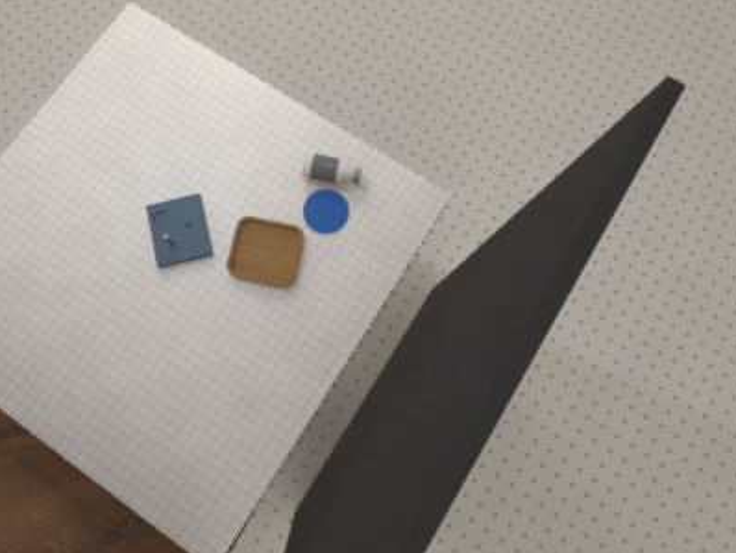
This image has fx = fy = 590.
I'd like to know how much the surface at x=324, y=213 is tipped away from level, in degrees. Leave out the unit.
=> 0
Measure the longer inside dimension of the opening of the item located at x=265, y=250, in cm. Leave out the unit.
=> 12
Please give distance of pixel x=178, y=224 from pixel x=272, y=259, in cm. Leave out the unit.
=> 19
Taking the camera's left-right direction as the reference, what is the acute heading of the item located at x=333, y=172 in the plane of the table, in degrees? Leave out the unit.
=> 12
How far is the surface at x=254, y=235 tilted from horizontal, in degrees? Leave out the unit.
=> 0
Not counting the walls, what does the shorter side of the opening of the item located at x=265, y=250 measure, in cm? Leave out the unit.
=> 10
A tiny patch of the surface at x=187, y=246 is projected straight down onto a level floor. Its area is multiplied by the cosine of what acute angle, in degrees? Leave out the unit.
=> 1
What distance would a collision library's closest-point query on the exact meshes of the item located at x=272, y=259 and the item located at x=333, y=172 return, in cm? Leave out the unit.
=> 10
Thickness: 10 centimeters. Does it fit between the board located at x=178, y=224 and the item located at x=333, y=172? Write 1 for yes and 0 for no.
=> 1
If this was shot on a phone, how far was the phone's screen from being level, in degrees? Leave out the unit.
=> 11
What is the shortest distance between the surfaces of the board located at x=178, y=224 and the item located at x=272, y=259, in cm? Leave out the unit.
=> 3
